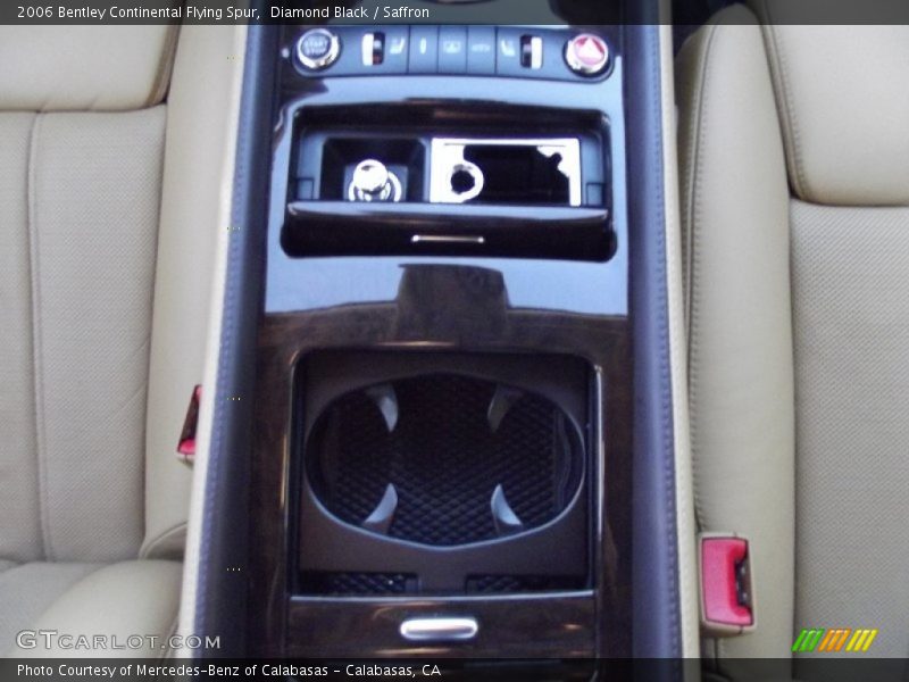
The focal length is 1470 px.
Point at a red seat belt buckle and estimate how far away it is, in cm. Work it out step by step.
Location: (726, 584)
Edges: (720, 533), (731, 635)
Size in the image = √((731 − 720)² + (635 − 533)²) = 103 px
Actual size ≈ 6.3 cm
Distance from the camera = focal length × actual size ÷ size in the image = 1470 × 6.3 ÷ 103 = 89.9 cm
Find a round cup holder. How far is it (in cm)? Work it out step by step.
Location: (444, 459)
Edges: (306, 457), (583, 462)
Size in the image = √((583 − 306)² + (462 − 457)²) = 277 px
Actual size ≈ 17.1 cm
Distance from the camera = focal length × actual size ÷ size in the image = 1470 × 17.1 ÷ 277 = 90.7 cm
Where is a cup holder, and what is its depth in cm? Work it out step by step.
Location: (441, 473)
Edges: (293, 475), (595, 471)
Size in the image = √((595 − 293)² + (475 − 471)²) = 302 px
Actual size ≈ 18.5 cm
Distance from the camera = focal length × actual size ÷ size in the image = 1470 × 18.5 ÷ 302 = 90.0 cm
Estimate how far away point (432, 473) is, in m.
0.906
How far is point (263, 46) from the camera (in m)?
0.924
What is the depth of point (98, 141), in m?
1.082
